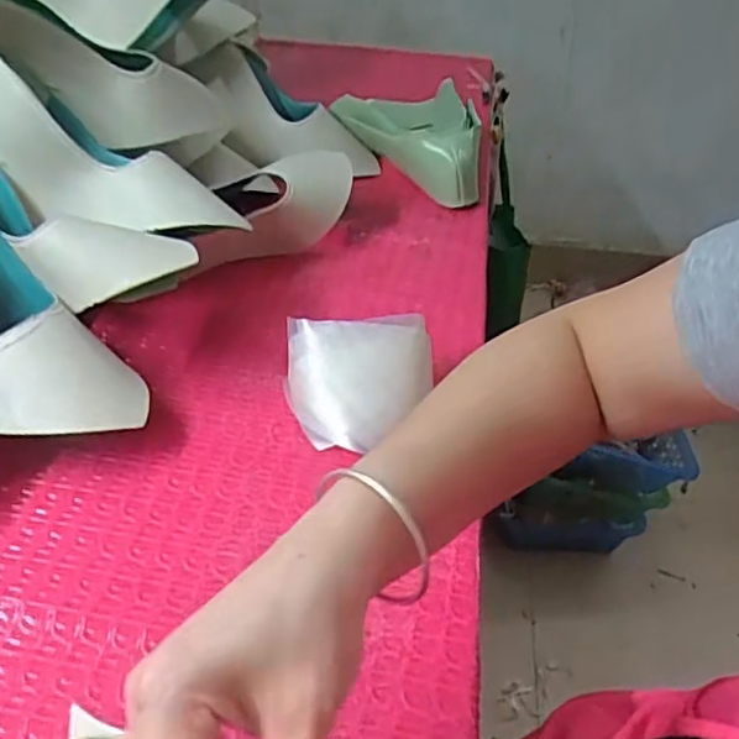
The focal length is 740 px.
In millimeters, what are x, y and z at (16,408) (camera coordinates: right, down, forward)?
(-211, 23, 440)

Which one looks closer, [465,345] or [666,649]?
[465,345]

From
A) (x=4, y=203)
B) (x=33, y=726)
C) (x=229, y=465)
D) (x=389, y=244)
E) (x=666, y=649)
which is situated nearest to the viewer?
(x=33, y=726)

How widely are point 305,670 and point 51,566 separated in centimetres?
24.6

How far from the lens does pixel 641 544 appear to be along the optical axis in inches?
53.14

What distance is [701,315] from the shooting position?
0.30m

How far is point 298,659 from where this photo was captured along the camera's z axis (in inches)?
8.53

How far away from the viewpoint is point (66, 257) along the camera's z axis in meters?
0.50

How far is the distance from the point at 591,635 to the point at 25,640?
111.1 cm

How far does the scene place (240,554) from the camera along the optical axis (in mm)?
419

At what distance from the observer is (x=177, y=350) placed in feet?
1.82

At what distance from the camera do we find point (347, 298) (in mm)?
632

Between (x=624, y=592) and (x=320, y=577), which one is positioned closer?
(x=320, y=577)

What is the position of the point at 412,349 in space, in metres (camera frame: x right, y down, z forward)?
(0.029, -0.014, 0.509)

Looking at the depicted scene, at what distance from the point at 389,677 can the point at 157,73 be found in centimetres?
50.9

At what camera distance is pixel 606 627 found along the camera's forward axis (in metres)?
1.28

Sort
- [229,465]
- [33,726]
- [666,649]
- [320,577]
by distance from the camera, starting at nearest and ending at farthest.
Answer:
[320,577]
[33,726]
[229,465]
[666,649]

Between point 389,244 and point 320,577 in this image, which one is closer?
point 320,577

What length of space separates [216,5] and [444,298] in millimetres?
404

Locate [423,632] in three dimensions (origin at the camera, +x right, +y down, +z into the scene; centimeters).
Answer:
(2.8, 13.6, 38.3)

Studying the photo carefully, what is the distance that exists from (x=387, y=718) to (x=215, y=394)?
0.26 metres

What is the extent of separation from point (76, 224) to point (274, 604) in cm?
36.6

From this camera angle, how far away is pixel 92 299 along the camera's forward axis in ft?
1.63
